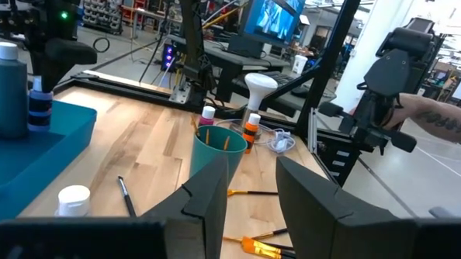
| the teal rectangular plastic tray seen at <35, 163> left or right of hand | left |
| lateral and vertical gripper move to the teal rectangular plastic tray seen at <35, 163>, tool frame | 25.9 cm left / 10.3 cm down |
